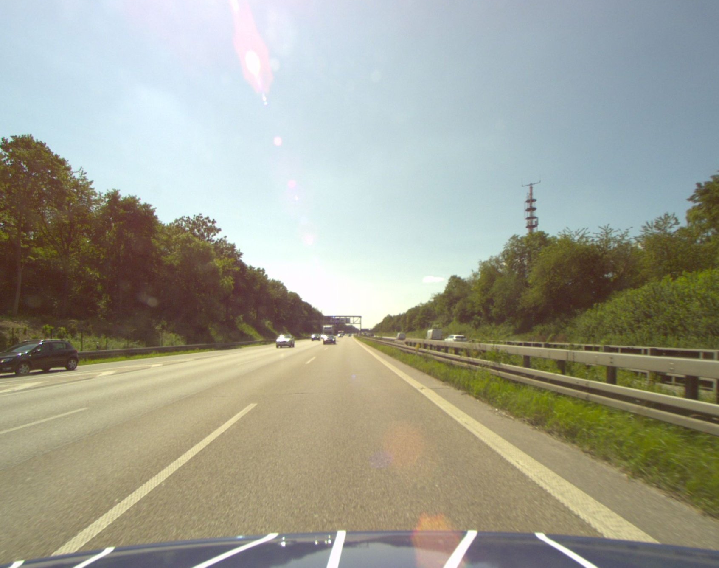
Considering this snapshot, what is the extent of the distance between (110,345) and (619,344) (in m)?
44.3

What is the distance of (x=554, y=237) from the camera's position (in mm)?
64145

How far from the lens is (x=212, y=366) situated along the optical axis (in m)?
20.1

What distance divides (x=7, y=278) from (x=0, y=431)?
50.7m

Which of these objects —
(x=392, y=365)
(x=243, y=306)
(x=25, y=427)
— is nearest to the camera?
(x=25, y=427)

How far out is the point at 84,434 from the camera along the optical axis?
623 cm

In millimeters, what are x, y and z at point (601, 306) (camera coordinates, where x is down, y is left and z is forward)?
(2977, -28667, 47517)

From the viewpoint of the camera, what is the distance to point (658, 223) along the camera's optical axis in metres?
47.9

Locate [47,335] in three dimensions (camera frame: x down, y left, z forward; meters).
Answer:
(3.83, 23.15, 27.25)

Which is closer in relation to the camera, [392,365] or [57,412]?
[57,412]

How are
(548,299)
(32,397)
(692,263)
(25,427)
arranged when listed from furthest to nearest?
(548,299) → (692,263) → (32,397) → (25,427)

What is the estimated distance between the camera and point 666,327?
3230 centimetres

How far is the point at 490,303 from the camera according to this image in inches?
3154

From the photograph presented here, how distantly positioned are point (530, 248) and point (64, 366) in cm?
6366

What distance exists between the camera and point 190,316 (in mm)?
56061

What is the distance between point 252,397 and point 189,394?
2086 millimetres

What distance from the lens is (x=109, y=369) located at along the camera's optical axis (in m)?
19.7

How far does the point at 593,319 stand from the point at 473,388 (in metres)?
40.8

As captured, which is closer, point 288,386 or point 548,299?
point 288,386

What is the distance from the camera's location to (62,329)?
28169 millimetres

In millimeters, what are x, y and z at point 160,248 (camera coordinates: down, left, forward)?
(-4208, 25086, 48416)

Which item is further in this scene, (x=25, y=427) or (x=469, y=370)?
(x=469, y=370)

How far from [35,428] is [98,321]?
35771 millimetres
